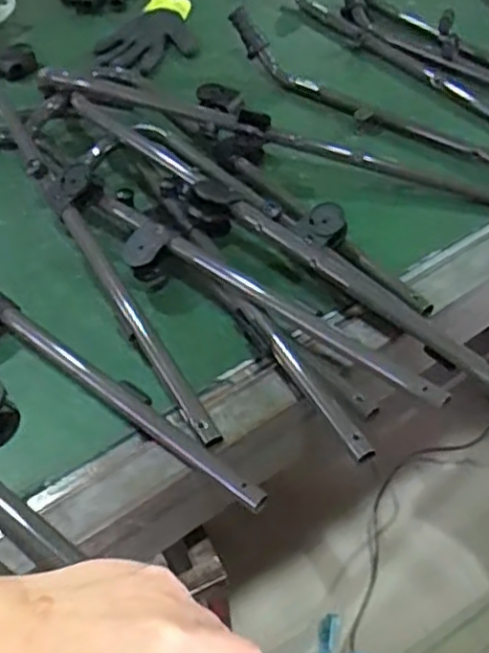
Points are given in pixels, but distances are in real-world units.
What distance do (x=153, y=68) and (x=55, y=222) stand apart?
0.38m

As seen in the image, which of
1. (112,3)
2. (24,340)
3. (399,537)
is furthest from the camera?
(399,537)

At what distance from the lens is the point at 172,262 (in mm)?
746

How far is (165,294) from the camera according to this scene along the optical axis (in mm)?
753

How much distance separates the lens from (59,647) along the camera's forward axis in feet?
0.91

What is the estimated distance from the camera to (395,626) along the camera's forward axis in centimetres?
131.6

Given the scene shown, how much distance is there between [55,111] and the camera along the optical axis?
945 millimetres

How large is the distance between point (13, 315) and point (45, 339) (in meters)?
0.04

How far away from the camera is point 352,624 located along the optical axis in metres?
1.32

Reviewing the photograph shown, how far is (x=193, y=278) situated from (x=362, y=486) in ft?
3.12

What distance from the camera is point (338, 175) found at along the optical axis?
902 millimetres

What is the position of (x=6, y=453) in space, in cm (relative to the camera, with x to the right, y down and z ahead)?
(-21.2, 11.4, 63.9)

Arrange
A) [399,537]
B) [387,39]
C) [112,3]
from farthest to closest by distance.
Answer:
[399,537], [112,3], [387,39]

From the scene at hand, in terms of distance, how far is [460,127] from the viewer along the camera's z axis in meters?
0.97

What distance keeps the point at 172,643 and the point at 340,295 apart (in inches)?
20.28

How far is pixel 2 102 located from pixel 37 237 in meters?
0.24

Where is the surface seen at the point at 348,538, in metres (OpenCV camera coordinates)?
(0.220, 0.447, 1.460)

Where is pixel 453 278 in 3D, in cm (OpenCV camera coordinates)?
(22.5, -5.2, 76.2)

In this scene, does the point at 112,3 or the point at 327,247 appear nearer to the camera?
the point at 327,247

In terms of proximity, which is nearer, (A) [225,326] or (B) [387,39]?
(A) [225,326]

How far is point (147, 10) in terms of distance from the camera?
1.18 metres

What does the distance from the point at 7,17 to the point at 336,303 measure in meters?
0.74

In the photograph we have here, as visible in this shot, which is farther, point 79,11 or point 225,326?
point 79,11
